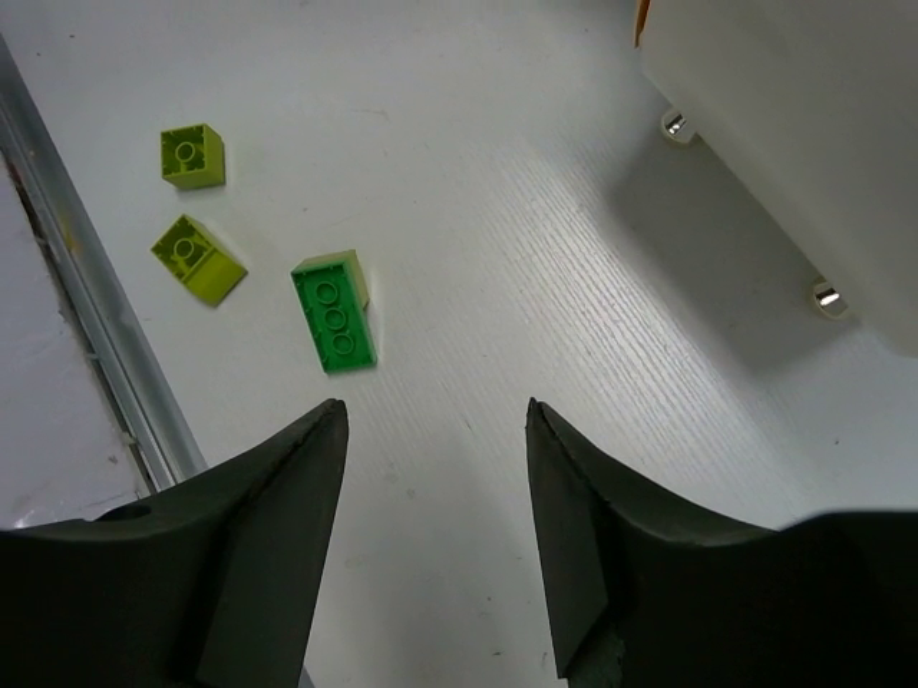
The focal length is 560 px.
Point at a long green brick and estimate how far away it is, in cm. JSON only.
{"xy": [330, 283], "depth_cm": 31.3}
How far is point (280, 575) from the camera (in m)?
0.096
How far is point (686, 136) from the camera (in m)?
0.320
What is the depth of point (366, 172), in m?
0.355
